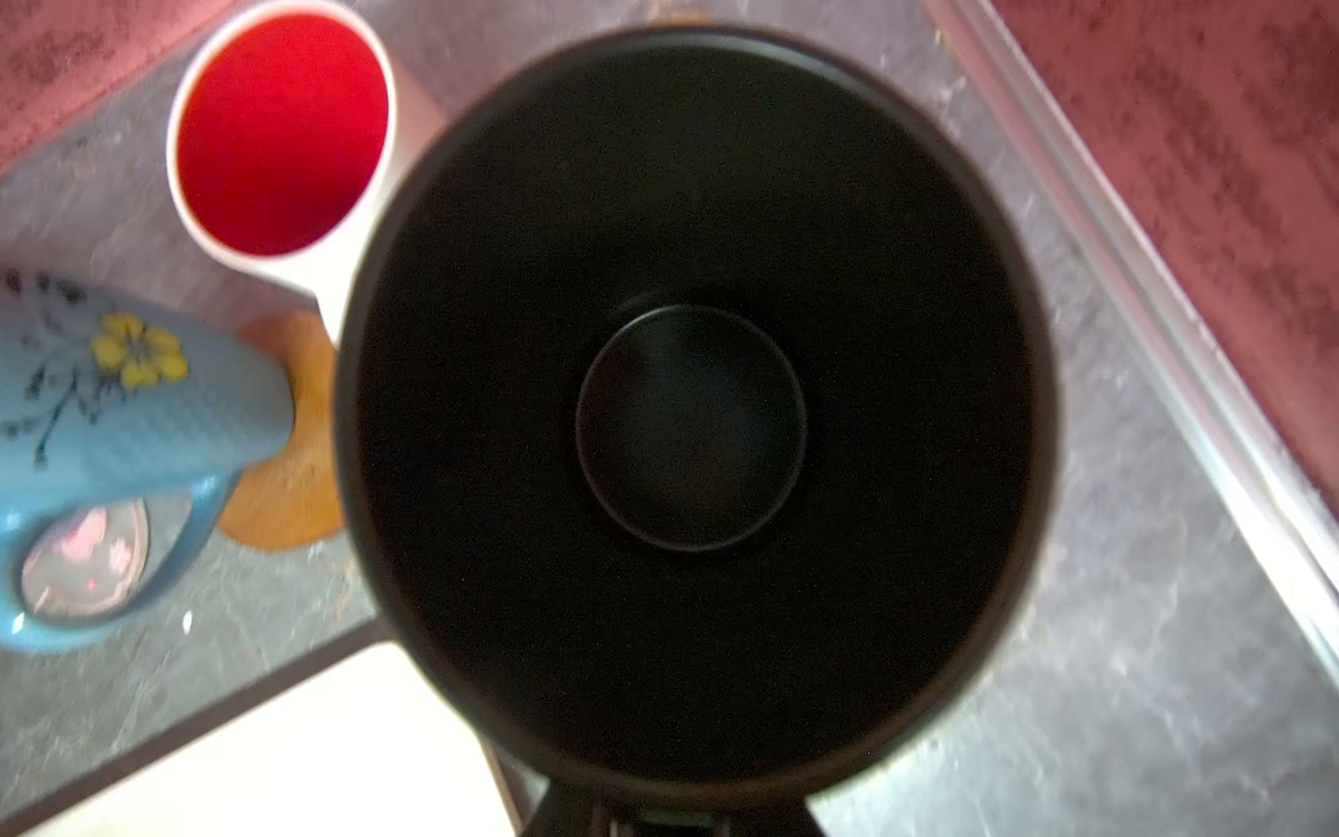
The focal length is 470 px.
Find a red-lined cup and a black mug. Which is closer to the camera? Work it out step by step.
Red-lined cup: pixel (304, 123), depth: about 18.2 cm
Black mug: pixel (694, 388), depth: about 14.0 cm
Depths: 14.0 < 18.2
Closer to the camera: black mug
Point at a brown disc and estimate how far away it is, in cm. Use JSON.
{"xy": [281, 513], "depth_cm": 22.5}
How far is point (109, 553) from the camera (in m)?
0.245
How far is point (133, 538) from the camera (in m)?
0.244
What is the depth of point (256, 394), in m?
0.202
